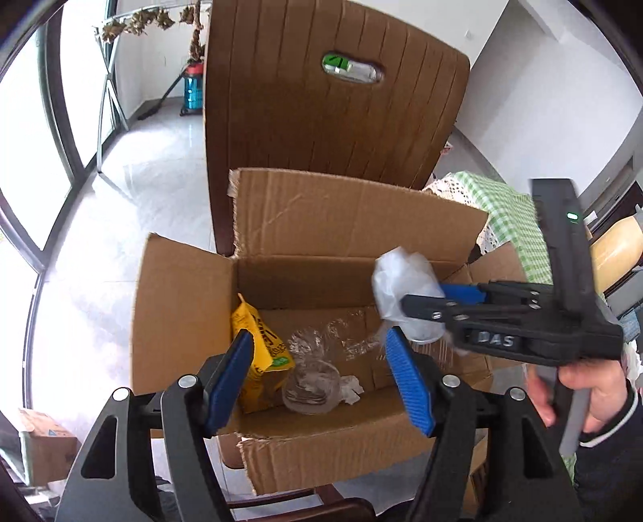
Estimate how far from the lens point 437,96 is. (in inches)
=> Roughly 11.2 in.
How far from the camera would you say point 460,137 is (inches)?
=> Estimated at 111.2 in.
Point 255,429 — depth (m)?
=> It's 0.177 m away.
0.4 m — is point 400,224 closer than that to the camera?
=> yep
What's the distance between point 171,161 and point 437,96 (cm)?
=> About 143.0 cm.
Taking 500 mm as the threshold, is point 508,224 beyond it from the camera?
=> nope
